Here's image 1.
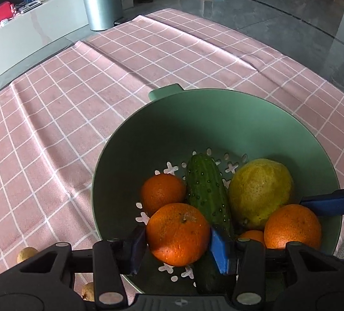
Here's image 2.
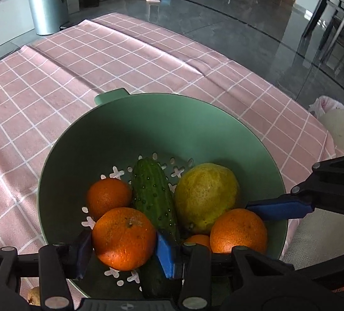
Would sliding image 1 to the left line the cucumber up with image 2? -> yes
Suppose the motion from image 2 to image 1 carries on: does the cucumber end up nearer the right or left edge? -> right
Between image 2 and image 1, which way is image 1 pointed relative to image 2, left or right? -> left
